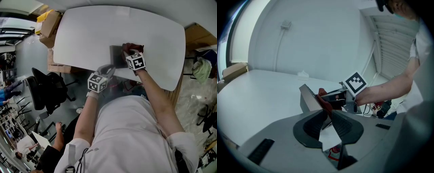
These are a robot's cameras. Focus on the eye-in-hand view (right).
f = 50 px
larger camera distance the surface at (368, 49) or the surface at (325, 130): The surface at (368, 49)
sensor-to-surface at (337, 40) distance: 55.2 cm
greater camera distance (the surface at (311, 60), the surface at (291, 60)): The surface at (311, 60)
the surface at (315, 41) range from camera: 46.4 cm
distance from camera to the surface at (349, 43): 65.2 cm
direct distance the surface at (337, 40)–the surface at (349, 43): 25.0 cm
